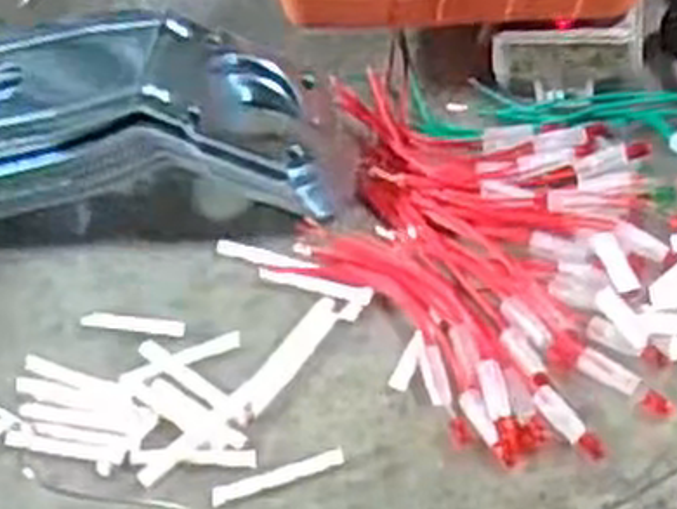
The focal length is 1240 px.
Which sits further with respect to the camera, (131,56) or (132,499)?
(131,56)

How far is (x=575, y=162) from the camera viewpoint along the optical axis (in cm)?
41.2

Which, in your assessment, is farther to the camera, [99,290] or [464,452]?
[99,290]

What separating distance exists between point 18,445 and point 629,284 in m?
0.191

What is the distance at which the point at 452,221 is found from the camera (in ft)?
1.342

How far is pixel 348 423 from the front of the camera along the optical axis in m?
0.373

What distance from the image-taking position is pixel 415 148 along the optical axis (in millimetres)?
431

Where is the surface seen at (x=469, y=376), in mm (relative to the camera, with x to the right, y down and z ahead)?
(39, 36, 367)

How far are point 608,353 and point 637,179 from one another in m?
0.069

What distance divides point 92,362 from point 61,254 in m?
0.055

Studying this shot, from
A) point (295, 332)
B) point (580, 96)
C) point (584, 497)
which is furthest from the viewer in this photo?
point (580, 96)

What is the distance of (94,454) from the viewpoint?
0.373m

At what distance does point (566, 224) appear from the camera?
0.399 meters

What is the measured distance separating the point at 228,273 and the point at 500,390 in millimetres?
106

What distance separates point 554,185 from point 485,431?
0.096m

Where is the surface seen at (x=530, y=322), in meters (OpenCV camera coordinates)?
(0.059, 0.021, 0.378)

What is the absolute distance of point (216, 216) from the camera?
435 mm

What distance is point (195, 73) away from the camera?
418 mm

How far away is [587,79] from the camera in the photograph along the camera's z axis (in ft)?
1.439

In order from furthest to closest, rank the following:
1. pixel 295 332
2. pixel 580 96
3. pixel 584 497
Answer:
pixel 580 96 → pixel 295 332 → pixel 584 497

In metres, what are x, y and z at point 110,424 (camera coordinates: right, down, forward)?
(-0.068, 0.051, 0.378)
